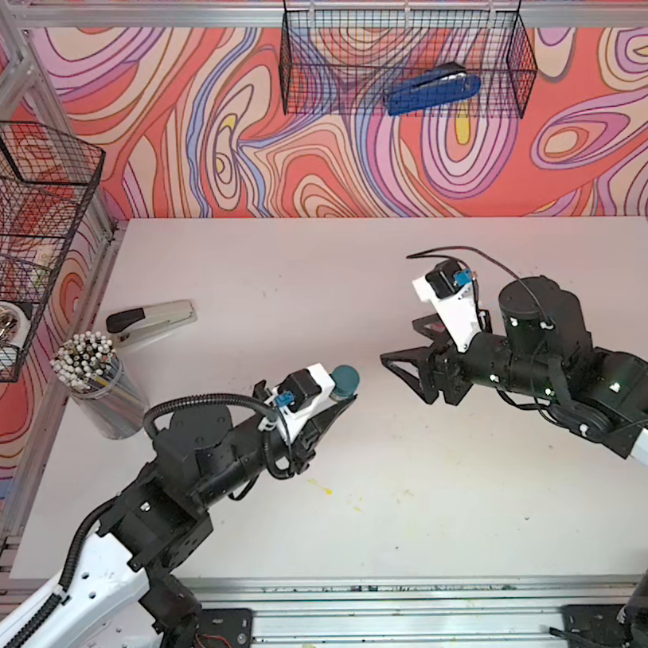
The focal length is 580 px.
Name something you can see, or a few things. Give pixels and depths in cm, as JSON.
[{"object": "grey stapler", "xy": [163, 318], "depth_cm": 104.9}]
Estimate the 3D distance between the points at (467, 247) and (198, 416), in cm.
29.4
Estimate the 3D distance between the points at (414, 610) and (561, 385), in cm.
43.9
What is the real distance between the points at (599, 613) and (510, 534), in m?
0.14
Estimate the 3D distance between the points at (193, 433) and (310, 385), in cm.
11.9
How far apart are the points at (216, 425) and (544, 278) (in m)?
0.34
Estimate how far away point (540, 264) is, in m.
1.16
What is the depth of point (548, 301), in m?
0.53
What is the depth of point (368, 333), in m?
0.92
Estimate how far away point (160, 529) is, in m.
0.54
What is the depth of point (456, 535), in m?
0.84
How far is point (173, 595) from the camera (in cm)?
67.0
